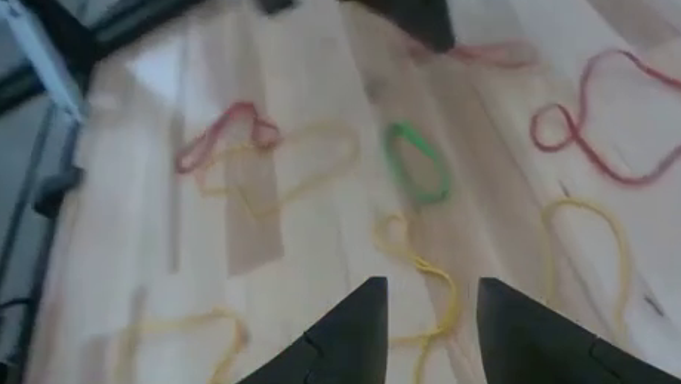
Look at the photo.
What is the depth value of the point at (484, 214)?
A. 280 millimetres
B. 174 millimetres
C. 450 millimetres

A. 280 millimetres

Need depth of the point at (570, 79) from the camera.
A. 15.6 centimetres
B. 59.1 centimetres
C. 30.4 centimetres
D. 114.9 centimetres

C. 30.4 centimetres

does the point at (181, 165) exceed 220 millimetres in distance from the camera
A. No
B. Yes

B. Yes

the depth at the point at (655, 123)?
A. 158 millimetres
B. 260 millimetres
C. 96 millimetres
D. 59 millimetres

B. 260 millimetres

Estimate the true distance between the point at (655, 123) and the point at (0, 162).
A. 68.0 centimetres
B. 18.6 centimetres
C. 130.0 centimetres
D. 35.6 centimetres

A. 68.0 centimetres

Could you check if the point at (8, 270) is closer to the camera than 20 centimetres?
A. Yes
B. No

B. No

